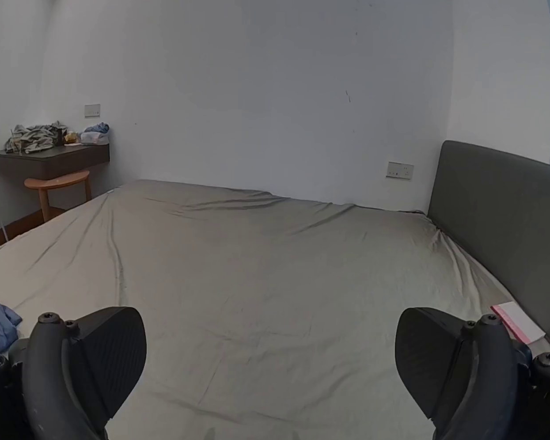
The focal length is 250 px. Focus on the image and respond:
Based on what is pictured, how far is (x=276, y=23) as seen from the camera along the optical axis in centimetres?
114.8

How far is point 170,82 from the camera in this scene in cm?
133.5

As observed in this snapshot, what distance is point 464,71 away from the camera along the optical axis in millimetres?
1008

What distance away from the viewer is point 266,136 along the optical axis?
1415 millimetres

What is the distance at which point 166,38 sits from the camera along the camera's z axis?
4.004ft

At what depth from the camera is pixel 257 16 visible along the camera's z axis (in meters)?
1.138

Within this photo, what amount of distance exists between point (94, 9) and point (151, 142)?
1292 mm

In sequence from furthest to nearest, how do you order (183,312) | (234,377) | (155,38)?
(155,38) → (183,312) → (234,377)

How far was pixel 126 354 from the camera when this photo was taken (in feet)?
0.254

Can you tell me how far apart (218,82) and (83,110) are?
1.172 m

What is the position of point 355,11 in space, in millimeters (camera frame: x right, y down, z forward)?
(485, -1196, 1067)

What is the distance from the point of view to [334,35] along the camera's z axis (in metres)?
1.145

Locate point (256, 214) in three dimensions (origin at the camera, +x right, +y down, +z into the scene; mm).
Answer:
(-91, -26, 1225)

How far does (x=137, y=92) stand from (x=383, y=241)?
5.671 ft

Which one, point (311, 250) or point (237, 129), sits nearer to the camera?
point (311, 250)

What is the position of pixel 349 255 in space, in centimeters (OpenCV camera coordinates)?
(28.7, 14.0, 93.8)

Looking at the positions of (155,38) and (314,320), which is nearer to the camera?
(314,320)

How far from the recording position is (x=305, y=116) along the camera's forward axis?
134.8 centimetres

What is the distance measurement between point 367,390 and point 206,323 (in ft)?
1.283

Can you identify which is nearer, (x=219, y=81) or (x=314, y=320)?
(x=314, y=320)

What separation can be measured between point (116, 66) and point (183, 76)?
22.71 inches

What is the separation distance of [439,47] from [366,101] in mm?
649

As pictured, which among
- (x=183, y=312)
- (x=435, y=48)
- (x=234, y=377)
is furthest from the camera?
(x=435, y=48)
